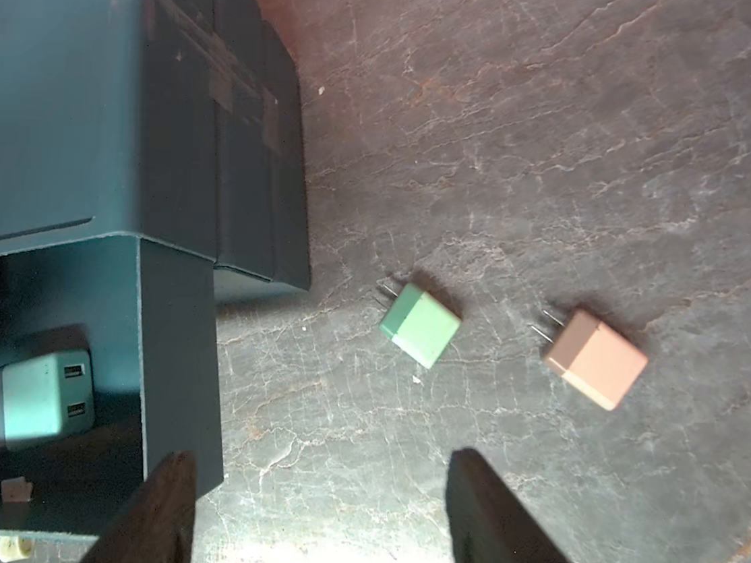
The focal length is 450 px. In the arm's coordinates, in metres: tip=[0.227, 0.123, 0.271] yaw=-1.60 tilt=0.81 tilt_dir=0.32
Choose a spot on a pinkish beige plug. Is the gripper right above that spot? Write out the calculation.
Pinkish beige plug: pixel (589, 356)
Spot straight below the gripper: (436, 397)
Error right in the image ~ 0.097 m
Error up in the image ~ 0.028 m
Image right, in the arm's axes = (cos(yaw), sin(yaw)) = (cos(-1.60), sin(-1.60)) = (-0.029, -1.000)
Image up, in the arm's axes = (-sin(yaw), cos(yaw)) = (1.000, -0.029)
Move = error right * image right + error up * image up = 0.097 * (-0.029, -1.000) + 0.028 * (1.000, -0.029) = (0.025, -0.098) m
Goal = tip + move = (0.227, 0.123) + (0.025, -0.098) = (0.252, 0.025) m
Distance to move = sqrt(0.025**2 + (-0.098)**2) = 0.101 m
Lined up (within 0.02 m)? 0.101 >= 0.02, so no
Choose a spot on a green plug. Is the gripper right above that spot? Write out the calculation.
Green plug: pixel (418, 322)
Spot straight below the gripper: (436, 397)
Error right in the image ~ -0.006 m
Error up in the image ~ 0.049 m
Image right, in the arm's axes = (cos(yaw), sin(yaw)) = (cos(-1.60), sin(-1.60)) = (-0.029, -1.000)
Image up, in the arm's axes = (-sin(yaw), cos(yaw)) = (1.000, -0.029)
Move = error right * image right + error up * image up = -0.006 * (-0.029, -1.000) + 0.049 * (1.000, -0.029) = (0.049, 0.005) m
Goal = tip + move = (0.227, 0.123) + (0.049, 0.005) = (0.276, 0.128) m
Distance to move = sqrt(0.049**2 + 0.005**2) = 0.049 m
Lined up (within 0.02 m)? 0.049 >= 0.02, so no
